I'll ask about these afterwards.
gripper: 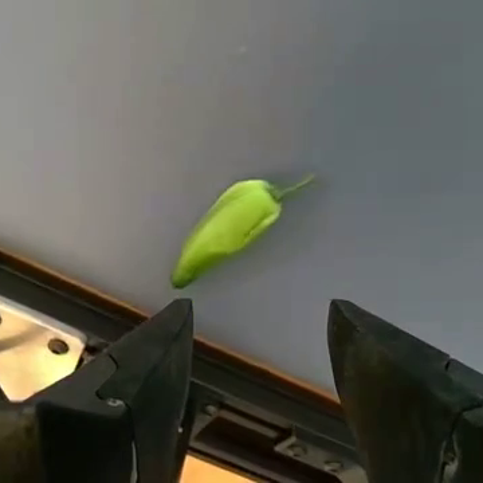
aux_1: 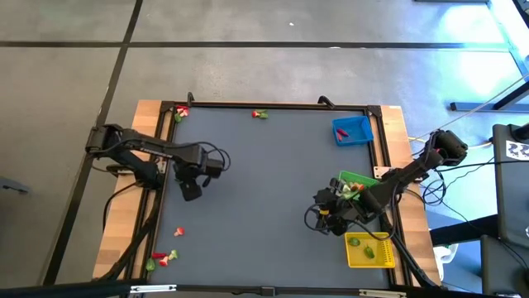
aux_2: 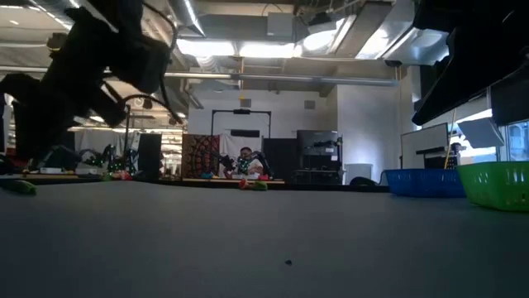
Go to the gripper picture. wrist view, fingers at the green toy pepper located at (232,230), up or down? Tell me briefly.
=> Up, in the camera frame.
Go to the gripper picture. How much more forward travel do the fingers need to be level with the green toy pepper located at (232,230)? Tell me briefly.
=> 4.0 centimeters.
